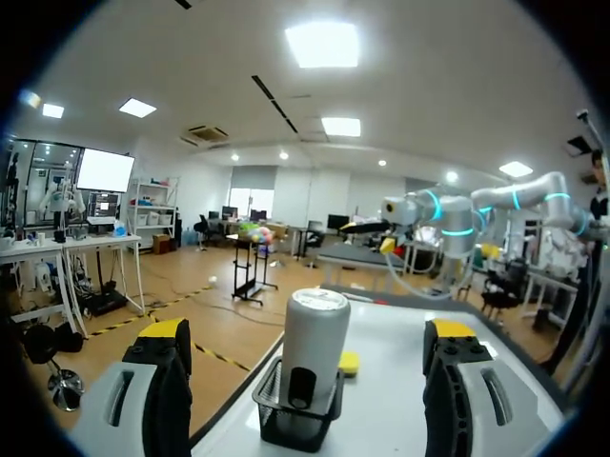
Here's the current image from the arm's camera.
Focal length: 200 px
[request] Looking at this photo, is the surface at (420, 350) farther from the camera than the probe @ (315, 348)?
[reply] yes
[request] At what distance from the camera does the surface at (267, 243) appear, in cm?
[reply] 207.4
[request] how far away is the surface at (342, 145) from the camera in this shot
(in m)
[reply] 3.670
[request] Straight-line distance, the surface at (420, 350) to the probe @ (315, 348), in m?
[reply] 0.379
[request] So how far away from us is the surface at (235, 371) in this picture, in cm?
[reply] 104.8
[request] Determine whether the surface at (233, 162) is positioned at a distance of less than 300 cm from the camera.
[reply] no
